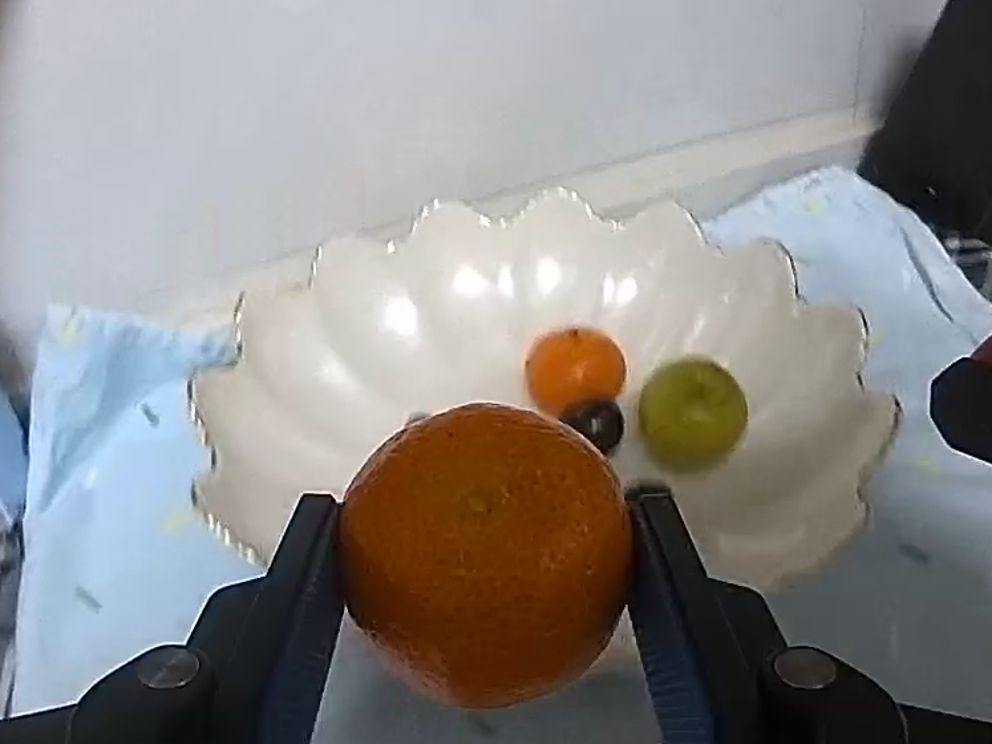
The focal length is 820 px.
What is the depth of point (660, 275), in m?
0.415
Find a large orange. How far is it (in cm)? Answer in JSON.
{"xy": [482, 528], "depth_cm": 10.1}
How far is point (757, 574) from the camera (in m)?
0.260
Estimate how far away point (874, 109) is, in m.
0.585
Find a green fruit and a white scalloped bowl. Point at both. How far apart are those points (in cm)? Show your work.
Green fruit: at (689, 408), depth ≈ 32.9 cm
White scalloped bowl: at (424, 323), depth ≈ 42.1 cm
Offset in the image plane ≈ 12.1 cm
Depth offset = 42.1 - 32.9 = 9.2 cm
Straight-line distance = √(offset in the image plane² + depth offset²) = √(12.1² + 9.2²) = 15.2 cm
